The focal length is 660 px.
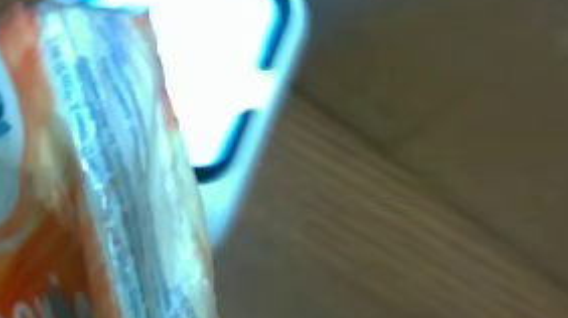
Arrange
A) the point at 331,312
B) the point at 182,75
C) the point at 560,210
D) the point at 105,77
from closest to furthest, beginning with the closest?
the point at 105,77
the point at 182,75
the point at 331,312
the point at 560,210

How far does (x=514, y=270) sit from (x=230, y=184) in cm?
20.5

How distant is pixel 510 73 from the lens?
0.325 meters

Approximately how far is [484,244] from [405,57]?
4.55 inches

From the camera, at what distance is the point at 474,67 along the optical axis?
1.067 feet

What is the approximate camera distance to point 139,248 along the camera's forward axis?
8.4 centimetres

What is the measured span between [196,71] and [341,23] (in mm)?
108

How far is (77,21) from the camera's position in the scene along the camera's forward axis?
86 mm

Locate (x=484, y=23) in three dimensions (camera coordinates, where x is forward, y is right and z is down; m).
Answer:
(0.313, 0.086, -0.060)

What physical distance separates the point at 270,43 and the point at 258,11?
13mm

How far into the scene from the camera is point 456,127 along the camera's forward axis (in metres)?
0.351

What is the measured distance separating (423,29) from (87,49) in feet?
0.829

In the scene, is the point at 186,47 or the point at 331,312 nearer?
the point at 186,47

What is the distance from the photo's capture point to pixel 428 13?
12.34 inches

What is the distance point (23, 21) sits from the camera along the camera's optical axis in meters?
0.081

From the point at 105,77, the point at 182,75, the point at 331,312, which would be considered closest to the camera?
the point at 105,77

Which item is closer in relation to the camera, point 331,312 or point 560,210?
point 331,312

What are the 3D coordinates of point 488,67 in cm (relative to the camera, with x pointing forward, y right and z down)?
(32.4, 9.1, -4.2)

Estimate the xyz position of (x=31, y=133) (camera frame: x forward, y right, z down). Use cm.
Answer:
(8.3, -3.4, -0.3)

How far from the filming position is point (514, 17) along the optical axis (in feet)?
1.020

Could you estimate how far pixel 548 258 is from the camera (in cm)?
39.4

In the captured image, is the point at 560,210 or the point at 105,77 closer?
the point at 105,77

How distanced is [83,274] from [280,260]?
9.06 inches
